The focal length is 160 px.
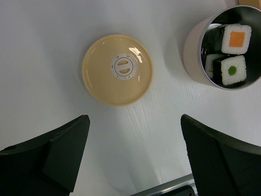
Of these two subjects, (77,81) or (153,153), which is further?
(153,153)

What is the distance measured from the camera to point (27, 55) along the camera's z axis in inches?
9.76

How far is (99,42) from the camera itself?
0.24m

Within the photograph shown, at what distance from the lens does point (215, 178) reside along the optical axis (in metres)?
0.08

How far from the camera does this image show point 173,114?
0.975 ft

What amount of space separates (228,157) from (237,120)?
0.30 meters

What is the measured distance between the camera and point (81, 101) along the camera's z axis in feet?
0.89

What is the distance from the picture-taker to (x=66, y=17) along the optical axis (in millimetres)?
243

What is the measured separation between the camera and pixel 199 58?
21.9 cm

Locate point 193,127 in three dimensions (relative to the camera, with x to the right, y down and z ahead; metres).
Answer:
(0.045, 0.022, 0.117)

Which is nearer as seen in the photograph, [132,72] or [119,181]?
[132,72]

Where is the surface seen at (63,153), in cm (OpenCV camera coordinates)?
(-4.3, 3.4, 9.9)

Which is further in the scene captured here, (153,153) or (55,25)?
(153,153)

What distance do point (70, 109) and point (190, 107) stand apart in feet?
0.71

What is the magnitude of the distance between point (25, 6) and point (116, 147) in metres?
0.27

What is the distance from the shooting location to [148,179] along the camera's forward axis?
321 mm

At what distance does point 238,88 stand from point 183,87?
8.4 centimetres
